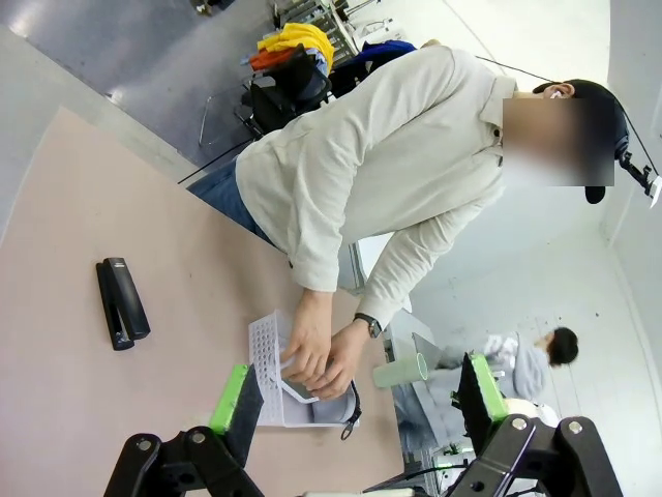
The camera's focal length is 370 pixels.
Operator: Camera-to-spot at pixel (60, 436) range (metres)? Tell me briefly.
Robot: Roughly 0.31 m from the viewpoint.
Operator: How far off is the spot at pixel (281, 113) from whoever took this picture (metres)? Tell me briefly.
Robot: The depth is 2.04 m.
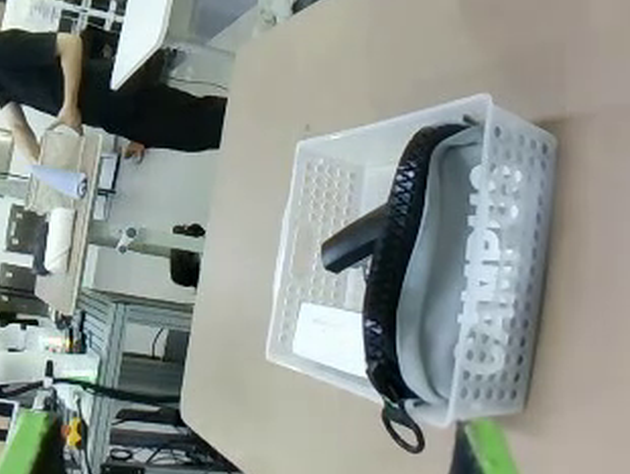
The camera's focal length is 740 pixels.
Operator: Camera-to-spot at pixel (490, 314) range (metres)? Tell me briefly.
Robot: Roughly 0.51 m from the viewpoint.
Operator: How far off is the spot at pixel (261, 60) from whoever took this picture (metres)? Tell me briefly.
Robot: The depth is 1.30 m.
